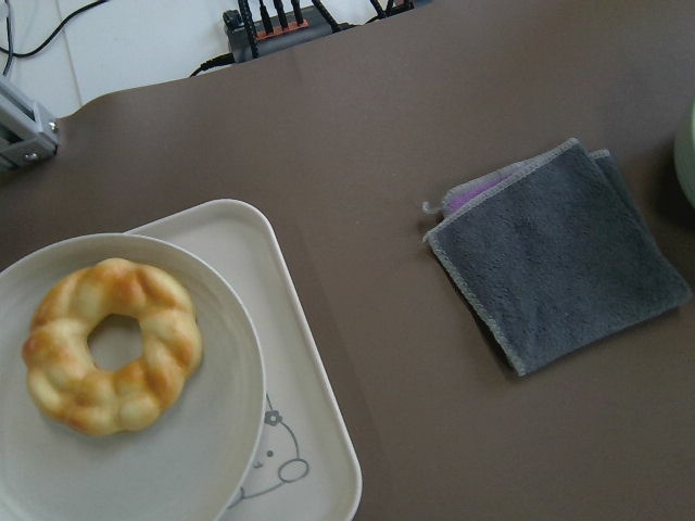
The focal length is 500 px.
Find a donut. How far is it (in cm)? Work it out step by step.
Pixel: (100, 402)
Opposite edges: (62, 423), (161, 269)
Size in the image = sqrt((161 - 62)**2 + (423 - 269)**2) = 183 px
Actual size ~ 10.5 cm
Depth = focal length * actual size / size in the image = 500 * 10.5 / 183 = 28.7 cm
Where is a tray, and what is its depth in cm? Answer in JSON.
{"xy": [305, 477], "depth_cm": 29.9}
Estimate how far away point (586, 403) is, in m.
0.310
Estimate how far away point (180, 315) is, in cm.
30.9
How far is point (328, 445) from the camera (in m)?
0.303
